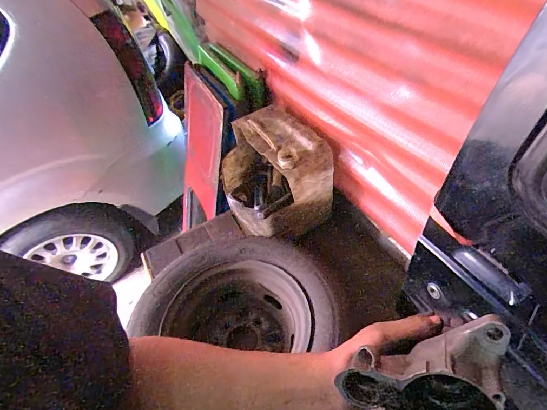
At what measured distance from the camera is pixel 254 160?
103.5 centimetres

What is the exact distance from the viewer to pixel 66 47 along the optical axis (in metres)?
1.270

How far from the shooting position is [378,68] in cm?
63.7

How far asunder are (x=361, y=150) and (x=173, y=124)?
1.032 m

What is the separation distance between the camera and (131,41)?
1365 millimetres

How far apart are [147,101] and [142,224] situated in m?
0.561

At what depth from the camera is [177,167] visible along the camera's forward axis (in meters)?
1.595

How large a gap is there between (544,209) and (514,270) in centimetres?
12.2

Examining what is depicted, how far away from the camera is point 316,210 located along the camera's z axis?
0.944m

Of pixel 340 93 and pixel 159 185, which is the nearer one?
pixel 340 93

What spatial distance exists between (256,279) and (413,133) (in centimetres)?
49.2

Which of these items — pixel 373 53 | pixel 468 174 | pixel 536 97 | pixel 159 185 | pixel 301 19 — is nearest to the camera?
pixel 536 97

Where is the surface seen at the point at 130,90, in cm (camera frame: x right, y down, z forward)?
(-56.5, -45.3, 141.6)

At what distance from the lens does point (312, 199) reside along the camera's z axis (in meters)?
0.935

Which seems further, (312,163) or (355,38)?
(312,163)

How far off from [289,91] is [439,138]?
18.29 inches

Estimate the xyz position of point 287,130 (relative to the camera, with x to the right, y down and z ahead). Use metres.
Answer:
(0.039, -0.203, 0.948)

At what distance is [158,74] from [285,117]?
174.5cm

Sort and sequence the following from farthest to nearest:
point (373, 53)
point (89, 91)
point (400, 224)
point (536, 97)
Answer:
point (89, 91)
point (400, 224)
point (373, 53)
point (536, 97)

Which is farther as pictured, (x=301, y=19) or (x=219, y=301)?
(x=219, y=301)

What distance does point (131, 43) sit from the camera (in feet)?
4.480

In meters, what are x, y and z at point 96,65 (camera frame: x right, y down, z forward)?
(-0.653, -0.517, 1.328)

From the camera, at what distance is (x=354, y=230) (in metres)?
0.940
